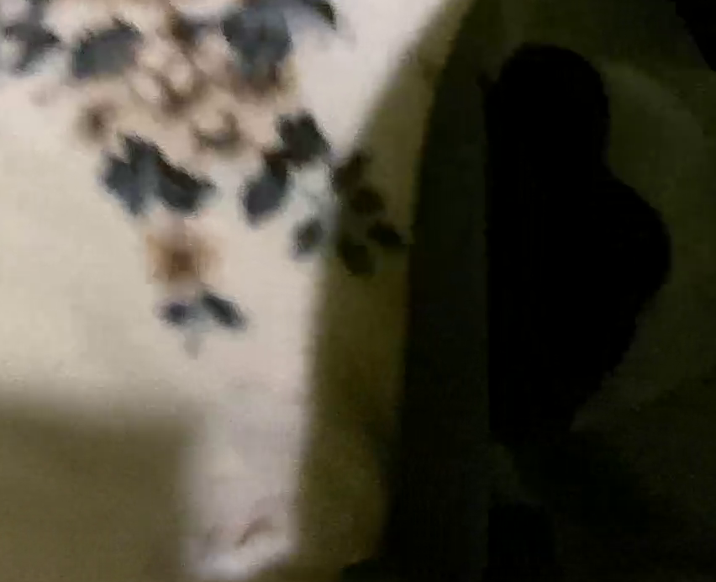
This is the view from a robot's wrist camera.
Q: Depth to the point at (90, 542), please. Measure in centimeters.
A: 10.4
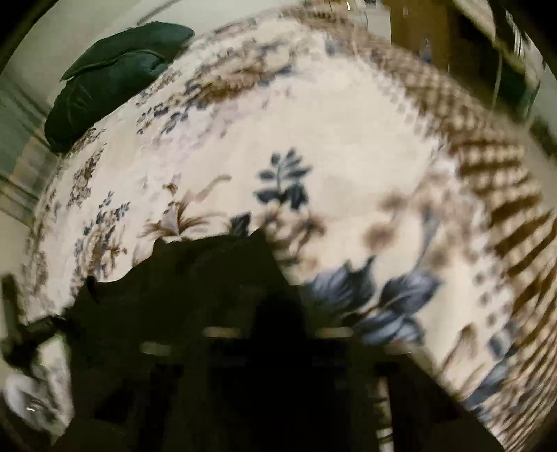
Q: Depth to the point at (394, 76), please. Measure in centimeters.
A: 23.2
